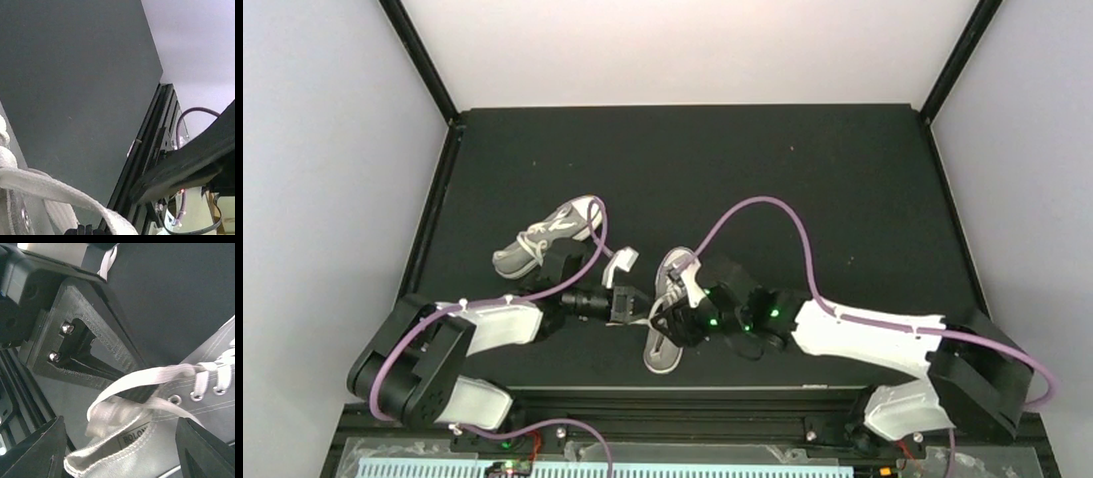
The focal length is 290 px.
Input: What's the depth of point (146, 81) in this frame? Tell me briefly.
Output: Roughly 539 mm.
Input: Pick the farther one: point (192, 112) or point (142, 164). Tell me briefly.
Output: Point (192, 112) is farther.
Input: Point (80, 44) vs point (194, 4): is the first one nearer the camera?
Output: Yes.
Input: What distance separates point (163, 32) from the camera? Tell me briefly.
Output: Somewhere near 668 mm.
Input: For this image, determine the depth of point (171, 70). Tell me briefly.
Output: Depth: 703 mm.
